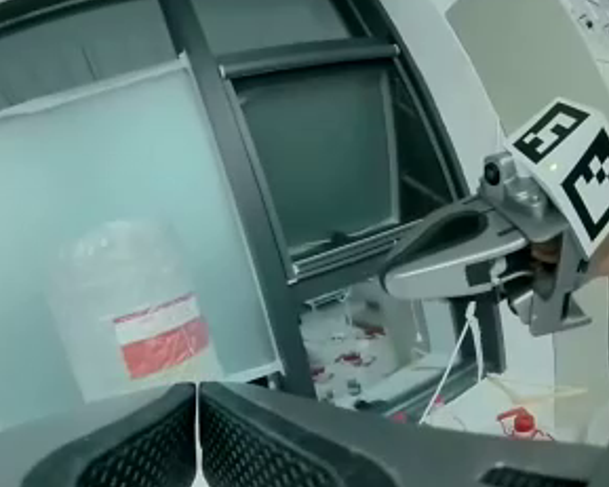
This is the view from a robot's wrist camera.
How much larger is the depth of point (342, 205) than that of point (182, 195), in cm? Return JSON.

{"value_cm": 45.1}

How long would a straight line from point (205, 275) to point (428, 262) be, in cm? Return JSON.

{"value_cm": 94.3}

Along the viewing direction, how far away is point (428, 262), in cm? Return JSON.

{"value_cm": 23.8}

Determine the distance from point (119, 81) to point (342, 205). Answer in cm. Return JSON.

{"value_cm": 110.9}

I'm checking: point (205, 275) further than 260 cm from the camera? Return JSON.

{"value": false}

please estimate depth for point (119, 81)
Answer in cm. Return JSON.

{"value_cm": 100.5}

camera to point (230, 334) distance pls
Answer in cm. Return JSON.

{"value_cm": 108.9}

